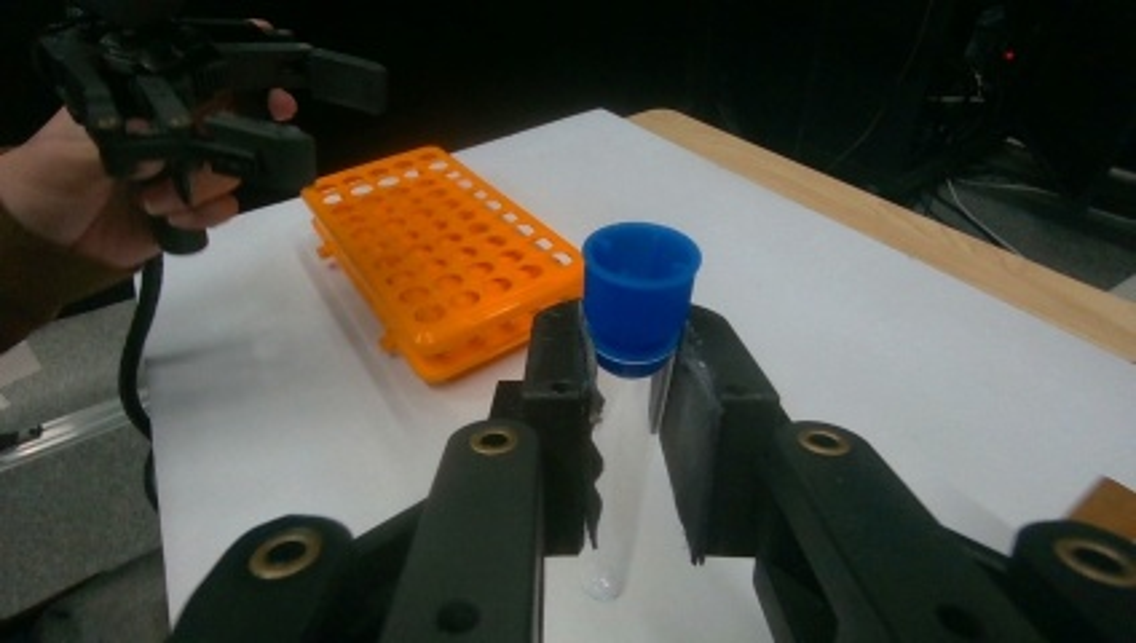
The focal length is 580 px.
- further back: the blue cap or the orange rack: The orange rack.
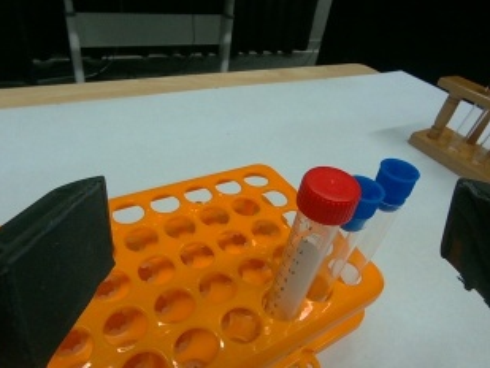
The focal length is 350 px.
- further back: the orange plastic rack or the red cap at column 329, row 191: The orange plastic rack.
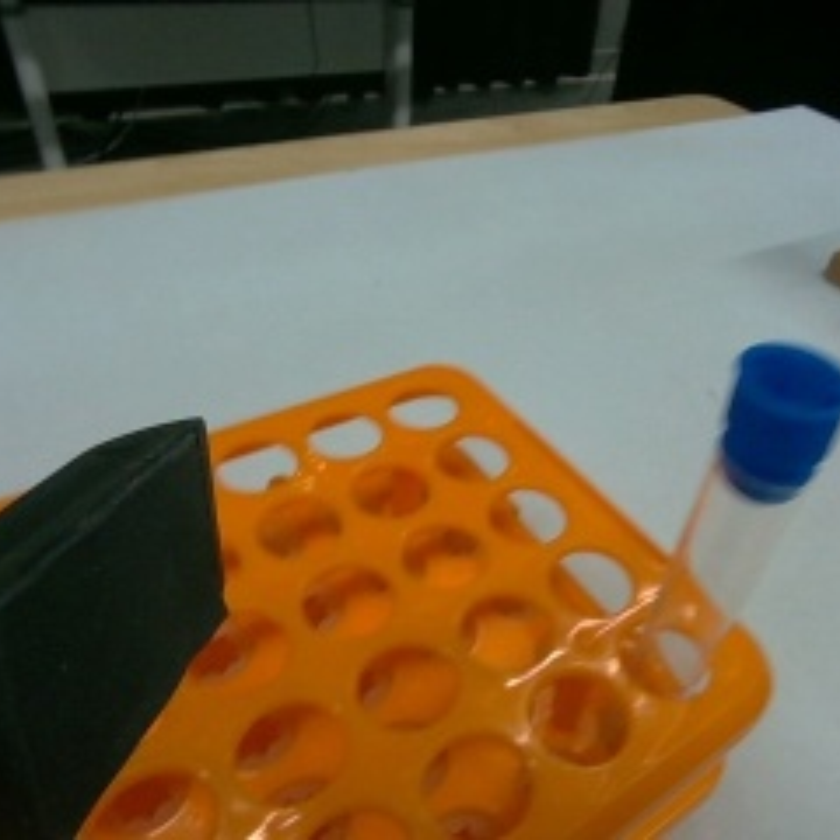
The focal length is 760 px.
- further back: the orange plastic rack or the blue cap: The orange plastic rack.
